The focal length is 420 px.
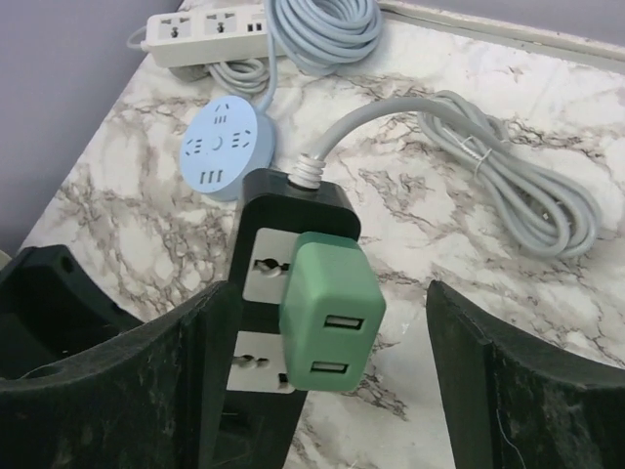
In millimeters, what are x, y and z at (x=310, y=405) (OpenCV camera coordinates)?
(-1, 144, 357)

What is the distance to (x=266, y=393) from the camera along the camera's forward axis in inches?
7.90

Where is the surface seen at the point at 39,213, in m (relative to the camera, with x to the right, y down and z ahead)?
(-0.398, -0.031, 0.649)

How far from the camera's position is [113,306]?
219 millimetres

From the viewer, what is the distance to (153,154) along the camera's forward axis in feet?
1.778

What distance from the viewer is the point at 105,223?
54.2cm

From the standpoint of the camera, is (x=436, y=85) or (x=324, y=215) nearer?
(x=324, y=215)

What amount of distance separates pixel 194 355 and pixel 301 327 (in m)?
0.043

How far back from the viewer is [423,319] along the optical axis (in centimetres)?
33.5

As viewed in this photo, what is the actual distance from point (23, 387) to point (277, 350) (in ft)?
0.451

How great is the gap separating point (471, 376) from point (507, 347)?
0.013m

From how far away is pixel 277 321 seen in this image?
7.25 inches

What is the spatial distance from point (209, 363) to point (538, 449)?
0.277 ft

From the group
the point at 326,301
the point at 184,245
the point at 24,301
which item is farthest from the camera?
the point at 184,245

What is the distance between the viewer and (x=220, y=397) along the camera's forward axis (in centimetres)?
12.7

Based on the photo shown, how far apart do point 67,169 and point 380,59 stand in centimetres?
49.1

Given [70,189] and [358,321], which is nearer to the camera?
[358,321]

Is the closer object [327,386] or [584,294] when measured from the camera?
[327,386]

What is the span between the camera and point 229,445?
0.203m

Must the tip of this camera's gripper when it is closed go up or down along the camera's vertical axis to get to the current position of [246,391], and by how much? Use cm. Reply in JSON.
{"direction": "down", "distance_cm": 5.3}

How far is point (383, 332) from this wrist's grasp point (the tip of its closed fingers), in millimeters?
213

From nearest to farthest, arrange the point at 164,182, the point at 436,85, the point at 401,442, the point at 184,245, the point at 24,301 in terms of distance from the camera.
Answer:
the point at 24,301 → the point at 401,442 → the point at 436,85 → the point at 184,245 → the point at 164,182

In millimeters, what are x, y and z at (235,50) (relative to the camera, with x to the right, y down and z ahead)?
(-84, -204, 477)

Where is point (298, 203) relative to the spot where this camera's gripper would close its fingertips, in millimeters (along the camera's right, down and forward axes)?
(-12, -31, 12)

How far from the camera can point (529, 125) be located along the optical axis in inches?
13.55

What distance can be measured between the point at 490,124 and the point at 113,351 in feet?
1.161

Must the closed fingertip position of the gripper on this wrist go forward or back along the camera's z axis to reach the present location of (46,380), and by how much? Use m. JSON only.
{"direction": "back", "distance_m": 0.080}
